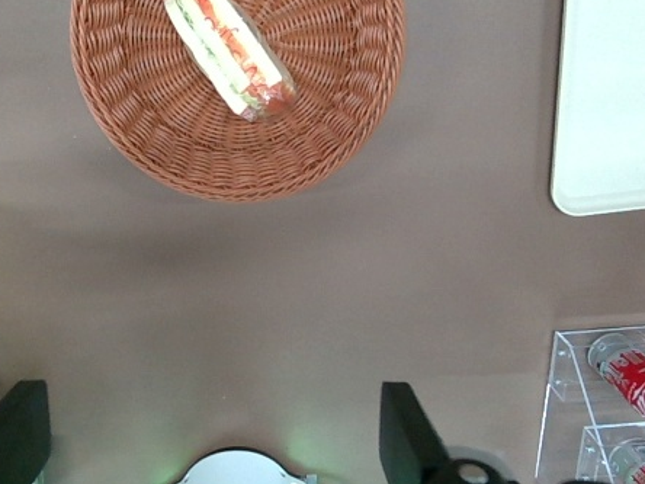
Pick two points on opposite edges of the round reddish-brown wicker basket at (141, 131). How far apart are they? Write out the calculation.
True span ≈ 29.0 cm
Edge pixels: (70, 27), (404, 27)
Span in pixels = 404 - 70 = 334 px
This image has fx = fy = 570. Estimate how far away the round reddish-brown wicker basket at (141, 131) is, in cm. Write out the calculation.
Depth = focal length * true span / span in pixels = 570 * 29.0 / 334 = 49.5 cm
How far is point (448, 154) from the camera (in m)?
0.59
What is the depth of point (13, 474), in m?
0.13
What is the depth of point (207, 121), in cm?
56.1
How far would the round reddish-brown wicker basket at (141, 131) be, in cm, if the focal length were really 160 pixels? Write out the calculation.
Depth = focal length * true span / span in pixels = 160 * 29.0 / 334 = 13.9 cm
